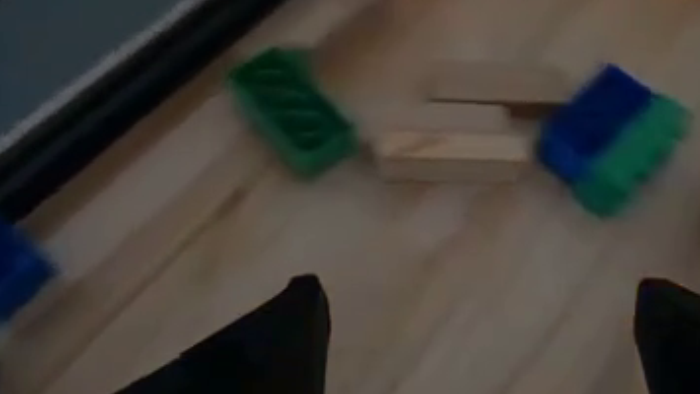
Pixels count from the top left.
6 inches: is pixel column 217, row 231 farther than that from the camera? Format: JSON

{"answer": true}

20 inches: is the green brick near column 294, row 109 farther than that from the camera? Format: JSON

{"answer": false}

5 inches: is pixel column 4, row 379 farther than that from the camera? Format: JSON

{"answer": true}

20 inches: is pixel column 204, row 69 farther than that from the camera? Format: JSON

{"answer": false}

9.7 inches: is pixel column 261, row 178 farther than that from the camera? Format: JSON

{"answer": true}

